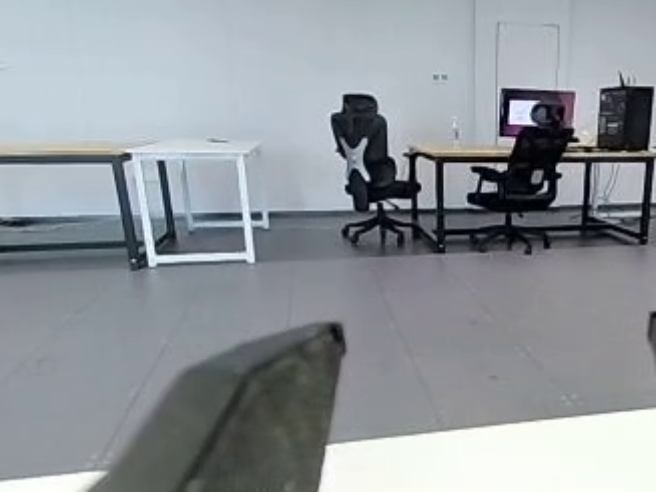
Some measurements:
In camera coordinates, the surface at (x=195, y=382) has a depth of 7.5 centimetres.
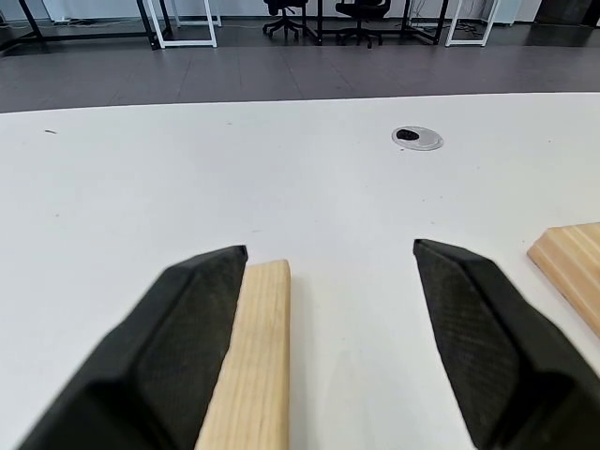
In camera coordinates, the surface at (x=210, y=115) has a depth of 37.1 centimetres.
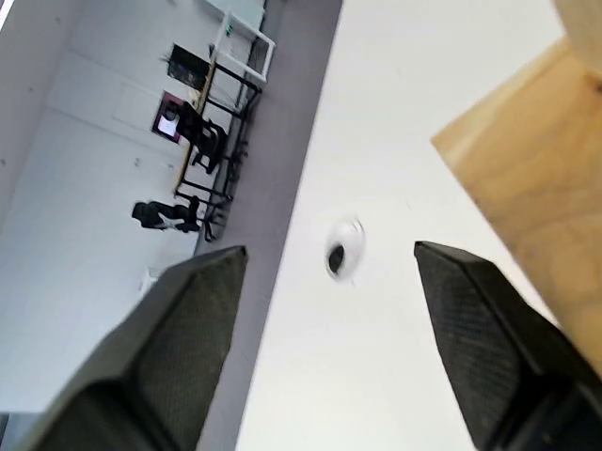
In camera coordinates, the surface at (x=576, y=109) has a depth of 11.5 centimetres.
